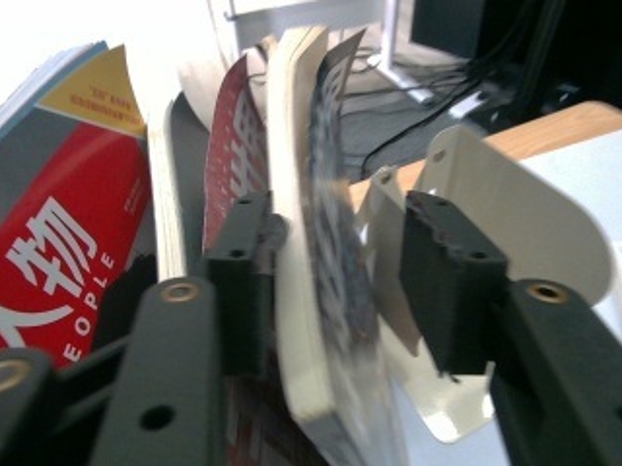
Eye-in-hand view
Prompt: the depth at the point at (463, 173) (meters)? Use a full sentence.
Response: Looking through the camera, the point at (463, 173) is about 0.306 meters away.

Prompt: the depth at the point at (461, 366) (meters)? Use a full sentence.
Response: Looking through the camera, the point at (461, 366) is about 0.082 meters away.

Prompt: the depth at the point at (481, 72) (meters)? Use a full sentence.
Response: Looking through the camera, the point at (481, 72) is about 1.982 meters away.

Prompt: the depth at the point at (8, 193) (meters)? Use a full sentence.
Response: Looking through the camera, the point at (8, 193) is about 0.125 meters away.

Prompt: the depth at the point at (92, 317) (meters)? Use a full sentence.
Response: Looking through the camera, the point at (92, 317) is about 0.145 meters away.

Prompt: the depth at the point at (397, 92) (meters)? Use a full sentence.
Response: Looking through the camera, the point at (397, 92) is about 2.006 meters away.

